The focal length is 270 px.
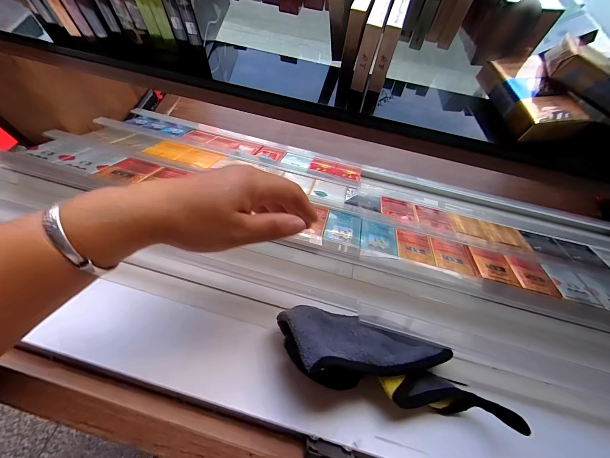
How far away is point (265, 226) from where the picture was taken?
19.4 centimetres

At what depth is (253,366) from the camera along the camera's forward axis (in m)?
0.245

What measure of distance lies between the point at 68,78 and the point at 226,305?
595 millimetres

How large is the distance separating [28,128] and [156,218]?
510 mm

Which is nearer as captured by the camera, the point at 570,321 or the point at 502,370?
the point at 502,370

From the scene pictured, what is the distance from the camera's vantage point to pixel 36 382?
176 mm

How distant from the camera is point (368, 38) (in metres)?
0.217

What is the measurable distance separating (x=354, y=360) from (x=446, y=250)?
294 mm

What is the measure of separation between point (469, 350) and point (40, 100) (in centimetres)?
77.1

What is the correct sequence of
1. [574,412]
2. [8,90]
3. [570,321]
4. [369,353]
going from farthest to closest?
[8,90]
[570,321]
[574,412]
[369,353]

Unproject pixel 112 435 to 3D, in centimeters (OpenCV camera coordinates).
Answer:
(-11.7, 12.5, 16.5)

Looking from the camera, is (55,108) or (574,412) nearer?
(574,412)

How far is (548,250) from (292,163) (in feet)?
1.699

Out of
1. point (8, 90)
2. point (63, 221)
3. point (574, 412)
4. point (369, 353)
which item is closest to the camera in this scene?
point (63, 221)

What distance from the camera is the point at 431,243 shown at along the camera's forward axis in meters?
0.436

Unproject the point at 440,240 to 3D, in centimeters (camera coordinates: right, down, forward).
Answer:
(22.1, 1.9, 44.3)

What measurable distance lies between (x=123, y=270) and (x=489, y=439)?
0.376 m

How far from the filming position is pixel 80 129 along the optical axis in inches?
22.00

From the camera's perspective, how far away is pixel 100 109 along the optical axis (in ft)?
2.012

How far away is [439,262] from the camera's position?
0.402 metres

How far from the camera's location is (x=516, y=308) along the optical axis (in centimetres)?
36.0

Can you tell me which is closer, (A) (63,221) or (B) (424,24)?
(A) (63,221)

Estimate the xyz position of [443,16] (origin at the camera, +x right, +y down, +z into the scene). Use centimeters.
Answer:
(14.1, -21.6, 27.6)
